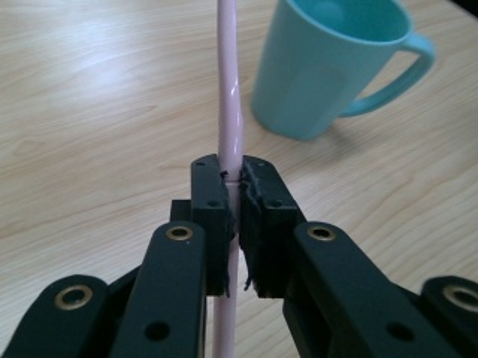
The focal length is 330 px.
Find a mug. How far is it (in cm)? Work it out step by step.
Location: (329, 67)
Endpoints: (259, 70), (429, 70)
Apparent span = 429 - 259 = 170 px
True span ≈ 11.7 cm
Depth = focal length × true span / apparent span = 330 × 11.7 / 170 = 22.7 cm
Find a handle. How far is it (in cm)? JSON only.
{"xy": [227, 112], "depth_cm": 10.1}
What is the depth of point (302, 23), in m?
0.196
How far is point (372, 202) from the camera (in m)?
0.254
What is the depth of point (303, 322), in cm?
7.1
